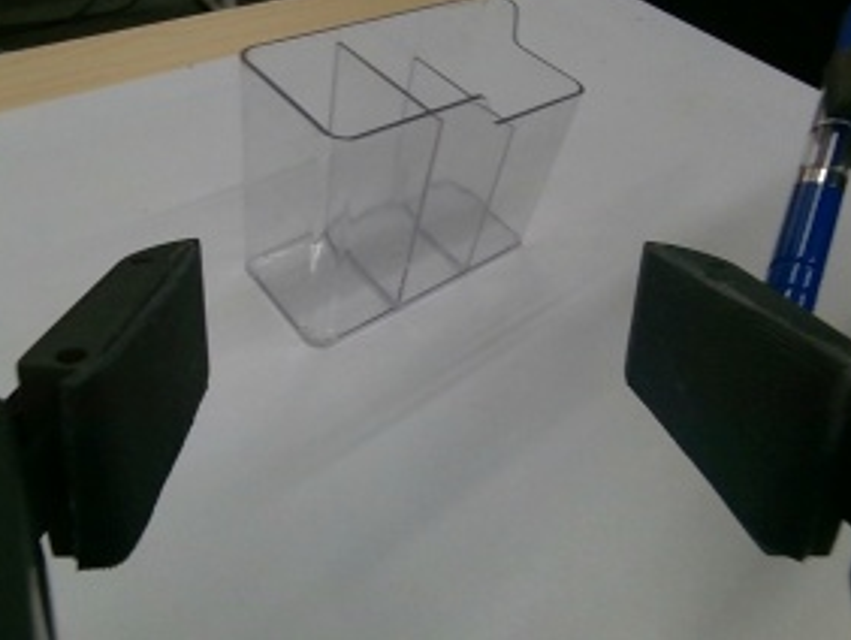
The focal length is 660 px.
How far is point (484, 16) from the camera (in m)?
0.283
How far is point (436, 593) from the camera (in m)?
0.205
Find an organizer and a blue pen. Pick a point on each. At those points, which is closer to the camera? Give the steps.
Organizer: pixel (366, 240), depth ≈ 23.6 cm
Blue pen: pixel (798, 267), depth ≈ 15.8 cm
Comparison: 15.8 < 23.6
Closer to the camera: blue pen
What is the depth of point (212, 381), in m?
0.249
